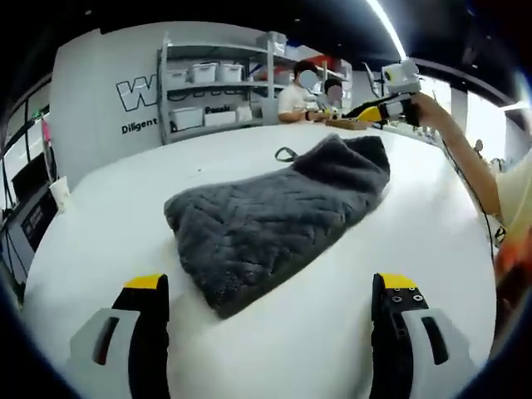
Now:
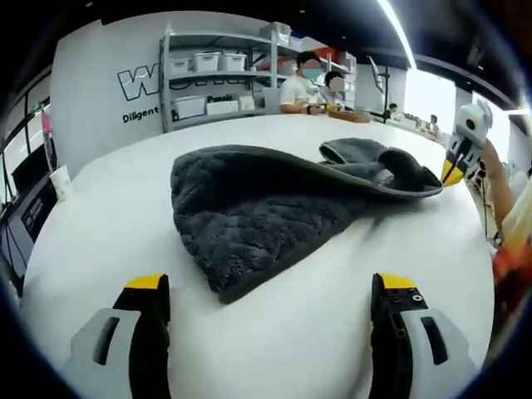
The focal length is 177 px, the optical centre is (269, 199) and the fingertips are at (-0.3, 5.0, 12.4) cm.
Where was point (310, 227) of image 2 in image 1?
[303, 238]
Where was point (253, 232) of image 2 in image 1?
[246, 249]
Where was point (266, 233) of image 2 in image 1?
[259, 248]
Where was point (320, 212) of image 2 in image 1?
[312, 223]
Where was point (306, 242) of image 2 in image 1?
[300, 253]
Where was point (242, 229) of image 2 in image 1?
[235, 247]
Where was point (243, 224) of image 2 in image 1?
[237, 242]
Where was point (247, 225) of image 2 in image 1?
[240, 243]
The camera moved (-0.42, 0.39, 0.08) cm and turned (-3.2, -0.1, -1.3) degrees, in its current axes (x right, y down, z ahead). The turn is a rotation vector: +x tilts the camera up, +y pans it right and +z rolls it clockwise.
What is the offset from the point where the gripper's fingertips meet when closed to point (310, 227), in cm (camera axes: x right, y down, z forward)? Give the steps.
In image 1: (303, 238)
Lens distortion: small
Corrected for the turn = (303, 238) rotated by (3.2, 0.1, 1.3) degrees = (302, 229)
Disparity in x = 302 - 310 = -8 px, too small to triangulate
Depth by eye ≈ 15.1 cm
Right of the camera = (x - centre x) × depth / focal length = (310 - 269) × 15.1 / 177 = 3.5 cm
Down from the camera = (y - centre y) × depth / focal length = (227 - 199) × 15.1 / 177 = 2.4 cm
From the fingertips = (right, down, depth) - fingertips = (3.5, 2.4, 15.1) - (-0.3, 5.0, 12.4) = (3.8, -2.6, 2.7) cm
If I closed now, would that point be between the fingertips? no
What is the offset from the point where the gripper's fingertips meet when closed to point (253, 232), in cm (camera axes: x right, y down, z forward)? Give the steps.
In image 1: (246, 249)
Lens distortion: small
Corrected for the turn = (246, 249) rotated by (3.2, 0.1, 1.3) degrees = (246, 238)
Disparity in x = 246 - 253 = -7 px, too small to triangulate
Depth by eye ≈ 13.1 cm
Right of the camera = (x - centre x) × depth / focal length = (253 - 269) × 13.1 / 177 = -1.2 cm
Down from the camera = (y - centre y) × depth / focal length = (232 - 199) × 13.1 / 177 = 2.4 cm
From the fingertips = (right, down, depth) - fingertips = (-1.2, 2.4, 13.1) - (-0.3, 5.0, 12.4) = (-0.9, -2.6, 0.7) cm
If I closed now, would that point be between the fingertips? no
